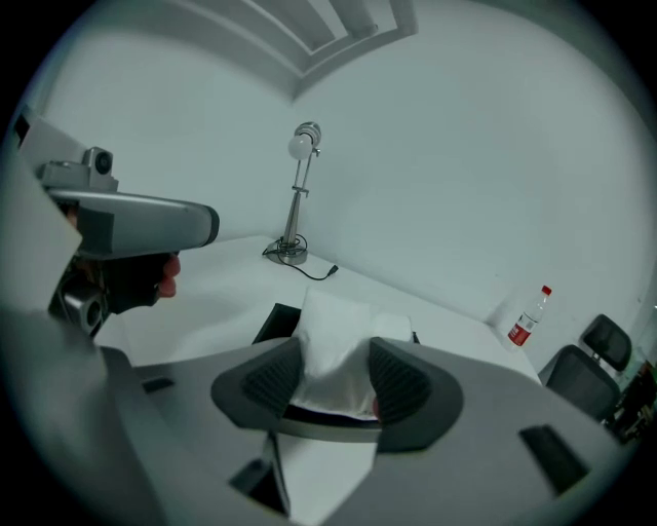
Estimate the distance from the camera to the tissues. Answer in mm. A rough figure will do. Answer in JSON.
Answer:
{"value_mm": 115}
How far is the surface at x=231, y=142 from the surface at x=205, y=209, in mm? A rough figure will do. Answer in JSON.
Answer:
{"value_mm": 648}
